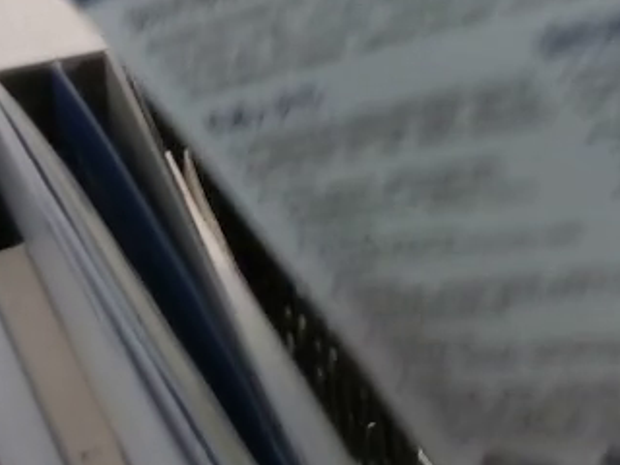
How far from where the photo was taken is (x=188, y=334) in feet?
0.966

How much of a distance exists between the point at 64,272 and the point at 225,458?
3.33 inches

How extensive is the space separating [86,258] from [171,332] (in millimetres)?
33

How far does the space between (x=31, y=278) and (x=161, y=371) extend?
97mm

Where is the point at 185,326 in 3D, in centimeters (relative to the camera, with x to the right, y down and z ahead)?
(-3.1, 2.3, 29.6)

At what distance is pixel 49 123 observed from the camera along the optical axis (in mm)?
370

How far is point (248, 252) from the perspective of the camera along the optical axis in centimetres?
49.2

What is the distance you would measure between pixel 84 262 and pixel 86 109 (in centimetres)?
6.3

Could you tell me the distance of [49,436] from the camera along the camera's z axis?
12.36 inches

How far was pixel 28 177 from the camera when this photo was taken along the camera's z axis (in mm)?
324

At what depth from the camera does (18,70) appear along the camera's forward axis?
380mm

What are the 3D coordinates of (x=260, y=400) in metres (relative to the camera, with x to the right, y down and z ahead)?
(-0.011, 0.038, 0.267)

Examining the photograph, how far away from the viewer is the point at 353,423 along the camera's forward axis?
471 mm

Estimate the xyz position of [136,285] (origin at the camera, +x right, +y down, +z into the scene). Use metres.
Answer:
(-0.043, 0.013, 0.295)

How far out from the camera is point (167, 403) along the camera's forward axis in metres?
0.270

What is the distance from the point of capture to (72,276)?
310mm
